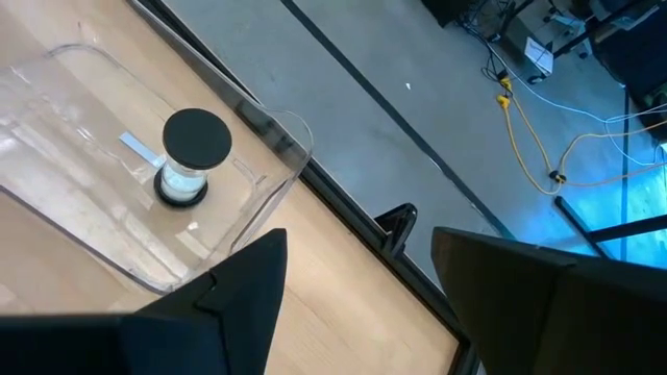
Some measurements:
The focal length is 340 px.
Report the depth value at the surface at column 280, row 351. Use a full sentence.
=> The distance from the camera to the surface at column 280, row 351 is 31.3 cm.
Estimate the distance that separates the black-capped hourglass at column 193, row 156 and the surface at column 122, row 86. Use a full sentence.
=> A straight line from the black-capped hourglass at column 193, row 156 to the surface at column 122, row 86 would be 16.5 cm long.
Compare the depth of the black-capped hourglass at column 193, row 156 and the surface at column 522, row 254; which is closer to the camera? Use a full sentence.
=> Out of the black-capped hourglass at column 193, row 156 and the surface at column 522, row 254, closest to the camera is the surface at column 522, row 254.
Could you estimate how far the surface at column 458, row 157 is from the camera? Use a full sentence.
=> The surface at column 458, row 157 is at a depth of 199.0 cm.
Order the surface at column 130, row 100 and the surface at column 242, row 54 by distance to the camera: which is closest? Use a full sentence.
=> Between the surface at column 130, row 100 and the surface at column 242, row 54, the one more in the foreground is the surface at column 130, row 100.
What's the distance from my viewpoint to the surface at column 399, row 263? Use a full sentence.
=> The depth of the surface at column 399, row 263 is 39.3 cm.
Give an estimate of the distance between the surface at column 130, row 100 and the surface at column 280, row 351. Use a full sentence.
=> Taking depth into account, the surface at column 130, row 100 and the surface at column 280, row 351 are 28.1 cm apart.
